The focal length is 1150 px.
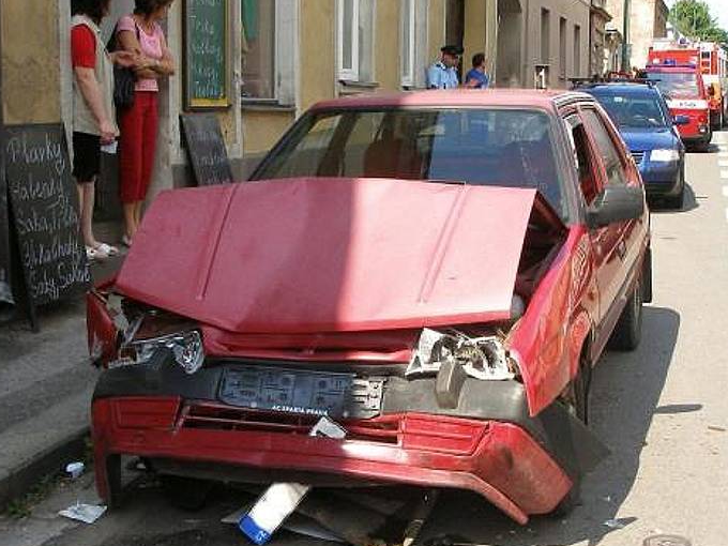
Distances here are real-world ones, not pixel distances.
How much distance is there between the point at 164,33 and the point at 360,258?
5304 mm

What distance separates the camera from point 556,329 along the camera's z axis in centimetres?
424

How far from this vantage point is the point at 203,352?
421 cm

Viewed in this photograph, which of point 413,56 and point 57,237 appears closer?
point 57,237

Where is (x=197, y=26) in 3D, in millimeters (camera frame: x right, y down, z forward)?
(-1407, -2086, 9714)

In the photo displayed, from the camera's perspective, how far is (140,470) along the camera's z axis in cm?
475

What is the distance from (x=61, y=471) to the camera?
5030mm

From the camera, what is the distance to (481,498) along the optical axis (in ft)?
15.3

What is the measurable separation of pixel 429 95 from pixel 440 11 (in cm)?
1376

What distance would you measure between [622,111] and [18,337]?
38.2 feet

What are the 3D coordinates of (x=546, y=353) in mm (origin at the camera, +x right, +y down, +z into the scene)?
(648, 287, 4103)

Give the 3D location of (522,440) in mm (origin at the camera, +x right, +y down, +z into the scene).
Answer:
(538, 567, 3908)

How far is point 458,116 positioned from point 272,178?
98 centimetres

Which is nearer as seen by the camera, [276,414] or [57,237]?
[276,414]

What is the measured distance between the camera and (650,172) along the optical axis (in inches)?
607

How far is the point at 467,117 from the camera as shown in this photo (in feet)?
18.8

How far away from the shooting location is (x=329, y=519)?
4.21 m

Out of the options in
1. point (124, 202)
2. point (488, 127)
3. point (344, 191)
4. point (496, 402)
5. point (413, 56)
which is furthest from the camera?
point (413, 56)

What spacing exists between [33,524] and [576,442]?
2.12 meters

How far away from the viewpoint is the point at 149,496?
4.76m

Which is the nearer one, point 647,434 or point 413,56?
point 647,434

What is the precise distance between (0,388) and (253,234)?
6.85ft

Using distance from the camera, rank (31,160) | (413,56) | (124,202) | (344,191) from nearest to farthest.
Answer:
(344,191)
(31,160)
(124,202)
(413,56)
